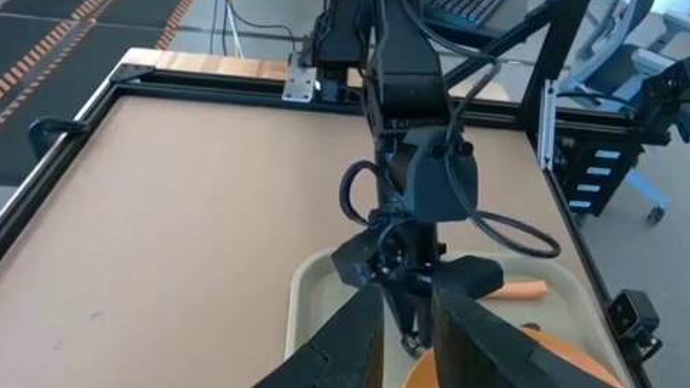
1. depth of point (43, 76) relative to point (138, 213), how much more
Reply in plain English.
Close to 1768 millimeters.
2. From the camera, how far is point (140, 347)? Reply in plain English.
Approximately 491 millimeters.
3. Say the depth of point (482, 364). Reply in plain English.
It's about 69 millimeters away.
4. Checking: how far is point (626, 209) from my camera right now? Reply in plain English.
Roughly 2141 millimeters.
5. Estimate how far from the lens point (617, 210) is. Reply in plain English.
2127 millimeters, roughly.
